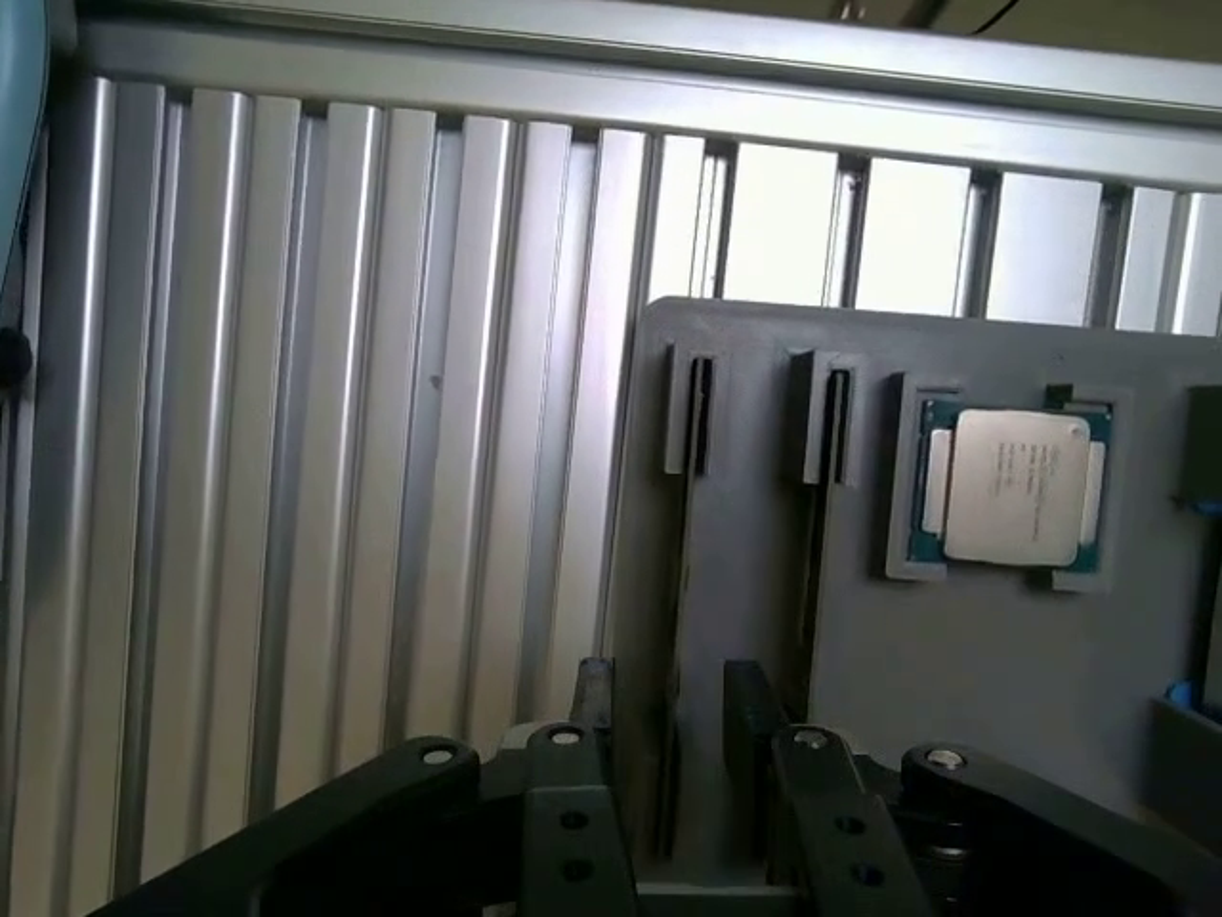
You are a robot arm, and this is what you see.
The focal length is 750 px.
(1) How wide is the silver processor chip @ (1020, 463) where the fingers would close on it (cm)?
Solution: 3.8cm
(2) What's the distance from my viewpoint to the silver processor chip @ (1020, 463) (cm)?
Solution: 20.4cm
